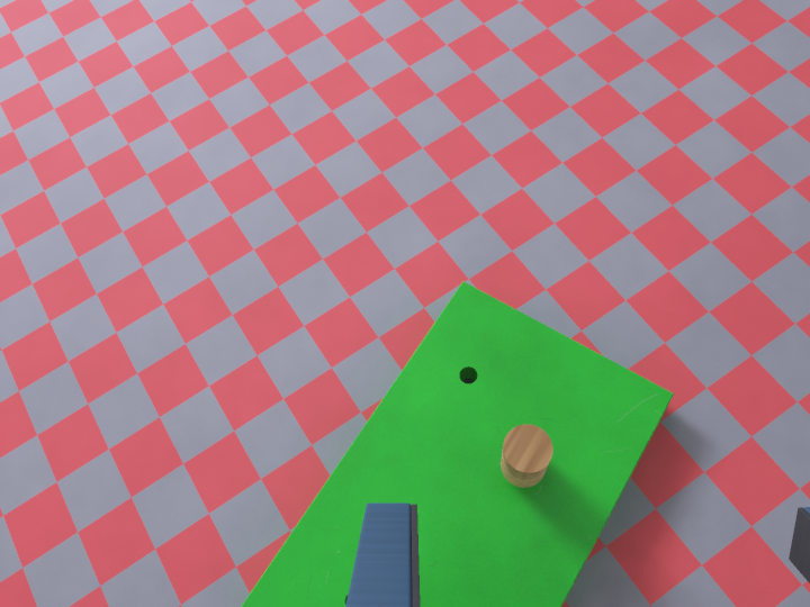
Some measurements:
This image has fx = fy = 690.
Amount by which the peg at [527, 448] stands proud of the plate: 3 cm
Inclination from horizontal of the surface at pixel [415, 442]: 0°
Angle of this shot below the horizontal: 65°
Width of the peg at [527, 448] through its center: 2 cm
